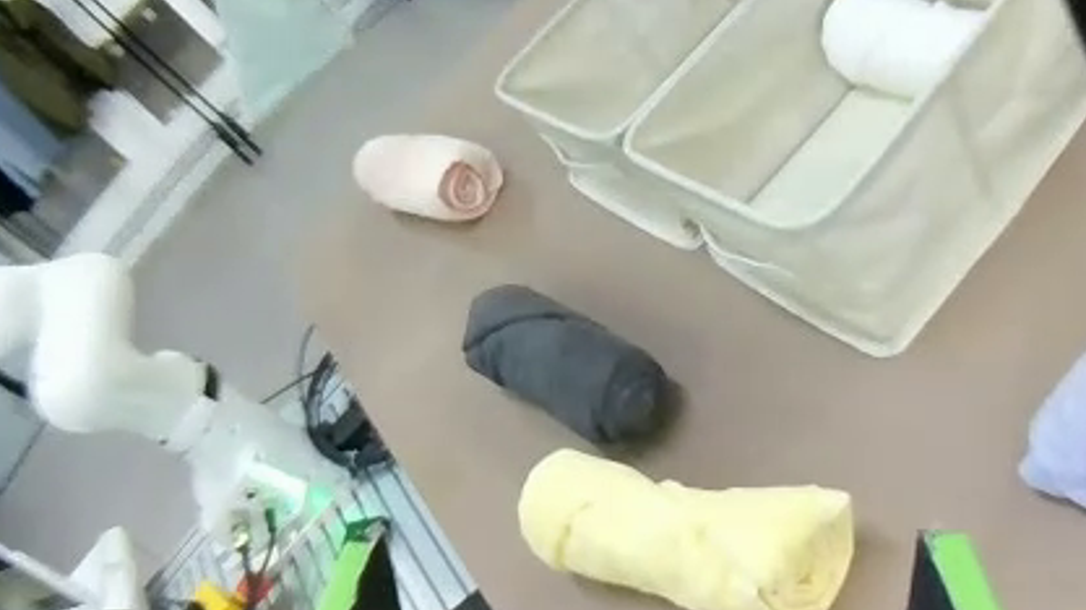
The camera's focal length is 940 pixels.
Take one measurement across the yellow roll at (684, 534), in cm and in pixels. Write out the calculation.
Actual size ≈ 7.1 cm
Opposite edges: (674, 604), (692, 488)
Apparent size = sqrt((692 - 674)^2 + (604 - 488)^2) = 117 px
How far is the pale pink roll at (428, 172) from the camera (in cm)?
103.3
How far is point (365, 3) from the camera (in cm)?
431.1
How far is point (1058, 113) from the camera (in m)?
0.620
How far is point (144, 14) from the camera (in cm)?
378.2
